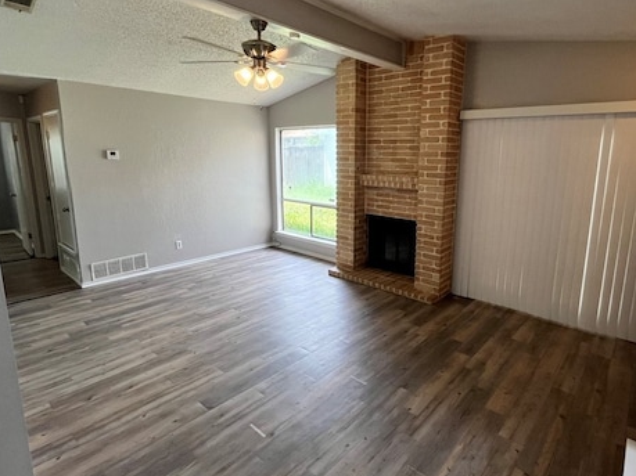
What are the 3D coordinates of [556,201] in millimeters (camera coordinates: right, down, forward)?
(2229, -346, 3123)

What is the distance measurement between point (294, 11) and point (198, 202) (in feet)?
11.5

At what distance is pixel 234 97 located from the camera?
17.6 feet

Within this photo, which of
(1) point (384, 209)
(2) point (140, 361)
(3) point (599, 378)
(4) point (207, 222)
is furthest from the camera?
(4) point (207, 222)

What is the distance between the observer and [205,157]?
546cm

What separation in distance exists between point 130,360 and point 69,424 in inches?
25.8

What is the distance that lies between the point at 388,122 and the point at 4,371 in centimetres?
378

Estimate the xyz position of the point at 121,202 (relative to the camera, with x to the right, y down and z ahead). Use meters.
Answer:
(-2.38, -0.46, 4.84)

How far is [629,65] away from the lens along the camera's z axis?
2602 millimetres

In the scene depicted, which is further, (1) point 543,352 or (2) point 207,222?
(2) point 207,222

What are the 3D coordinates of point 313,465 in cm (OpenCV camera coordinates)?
(0, 118, 198)

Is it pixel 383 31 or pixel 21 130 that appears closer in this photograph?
pixel 383 31

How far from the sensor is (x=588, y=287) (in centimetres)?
306

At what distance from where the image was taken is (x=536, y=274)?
11.0 ft

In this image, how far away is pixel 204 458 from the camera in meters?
2.08

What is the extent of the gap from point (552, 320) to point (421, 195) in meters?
1.77

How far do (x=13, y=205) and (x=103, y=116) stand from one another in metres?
4.60

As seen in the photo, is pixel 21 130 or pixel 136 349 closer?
pixel 136 349

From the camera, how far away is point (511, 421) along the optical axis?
2.15 m

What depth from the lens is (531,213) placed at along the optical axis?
10.8 ft

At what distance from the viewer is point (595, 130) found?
9.23ft

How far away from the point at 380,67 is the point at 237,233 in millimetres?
3391

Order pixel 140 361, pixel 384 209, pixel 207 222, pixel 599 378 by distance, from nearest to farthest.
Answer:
pixel 599 378 → pixel 140 361 → pixel 384 209 → pixel 207 222
